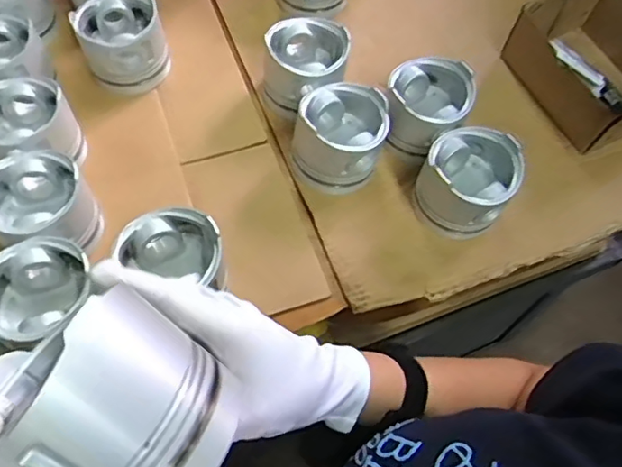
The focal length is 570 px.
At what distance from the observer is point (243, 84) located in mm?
747

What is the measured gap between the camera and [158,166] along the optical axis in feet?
2.309

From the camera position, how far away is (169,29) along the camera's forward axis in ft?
2.546

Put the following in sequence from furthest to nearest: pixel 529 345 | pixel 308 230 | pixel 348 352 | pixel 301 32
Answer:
pixel 529 345 > pixel 301 32 > pixel 308 230 > pixel 348 352

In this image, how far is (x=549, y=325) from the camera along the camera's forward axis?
5.920 ft

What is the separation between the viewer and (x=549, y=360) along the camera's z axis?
1.917 metres

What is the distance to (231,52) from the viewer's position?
0.774 meters

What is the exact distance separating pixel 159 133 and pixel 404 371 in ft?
1.533

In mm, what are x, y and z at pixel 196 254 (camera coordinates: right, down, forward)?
(-120, 22, 597)

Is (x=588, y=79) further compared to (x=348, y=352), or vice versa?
(x=588, y=79)

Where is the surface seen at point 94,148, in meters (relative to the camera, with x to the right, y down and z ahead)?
(-0.274, -0.108, 0.720)

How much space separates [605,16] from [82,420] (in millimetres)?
793

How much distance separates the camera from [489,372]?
442mm

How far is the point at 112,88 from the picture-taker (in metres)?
0.745

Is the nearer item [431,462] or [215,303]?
[431,462]

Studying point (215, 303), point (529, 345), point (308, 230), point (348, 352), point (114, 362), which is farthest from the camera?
point (529, 345)

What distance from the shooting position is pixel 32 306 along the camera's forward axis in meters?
0.565

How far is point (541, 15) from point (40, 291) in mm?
716

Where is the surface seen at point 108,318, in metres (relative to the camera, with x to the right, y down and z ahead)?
(-0.097, 0.041, 0.273)

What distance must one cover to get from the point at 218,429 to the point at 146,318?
0.220 feet

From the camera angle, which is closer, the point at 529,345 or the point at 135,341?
the point at 135,341

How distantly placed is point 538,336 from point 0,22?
1712 mm

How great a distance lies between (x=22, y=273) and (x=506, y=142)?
520 mm
